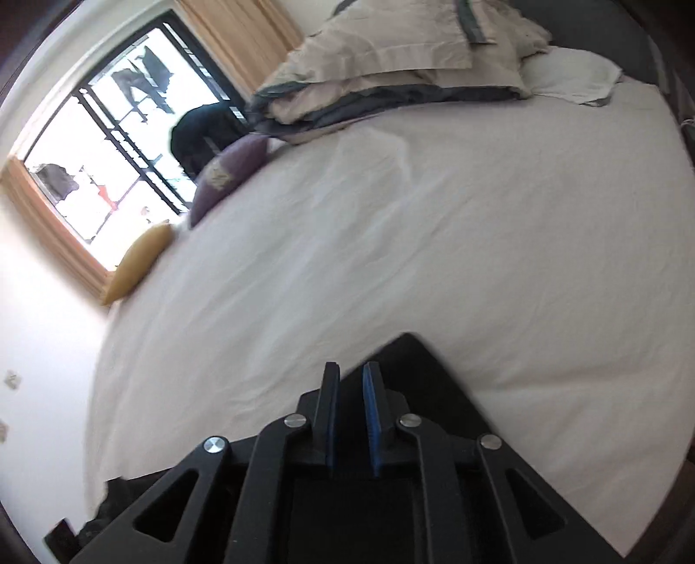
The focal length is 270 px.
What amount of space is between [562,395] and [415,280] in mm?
156

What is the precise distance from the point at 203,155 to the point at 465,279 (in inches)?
89.69

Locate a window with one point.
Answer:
(113,143)

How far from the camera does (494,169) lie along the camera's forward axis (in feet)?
0.93

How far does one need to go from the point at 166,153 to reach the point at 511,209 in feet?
9.11

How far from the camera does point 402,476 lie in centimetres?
6.5

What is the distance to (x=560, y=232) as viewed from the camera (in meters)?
0.19

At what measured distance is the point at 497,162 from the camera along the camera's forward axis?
0.952 feet

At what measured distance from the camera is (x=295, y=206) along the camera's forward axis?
46.2cm

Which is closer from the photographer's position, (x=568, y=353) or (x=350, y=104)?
(x=568, y=353)

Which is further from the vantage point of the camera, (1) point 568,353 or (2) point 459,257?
(2) point 459,257

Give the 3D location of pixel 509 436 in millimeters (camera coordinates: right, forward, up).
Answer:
(97, 127, -87)

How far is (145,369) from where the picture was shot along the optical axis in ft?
1.20

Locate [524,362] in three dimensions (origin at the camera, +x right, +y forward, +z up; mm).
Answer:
(118, 150, -47)

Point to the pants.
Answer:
(416, 369)

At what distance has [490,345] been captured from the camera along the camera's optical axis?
0.17 m

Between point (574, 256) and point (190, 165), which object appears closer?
point (574, 256)

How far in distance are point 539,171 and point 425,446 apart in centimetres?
34.4

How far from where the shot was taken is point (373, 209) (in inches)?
13.22
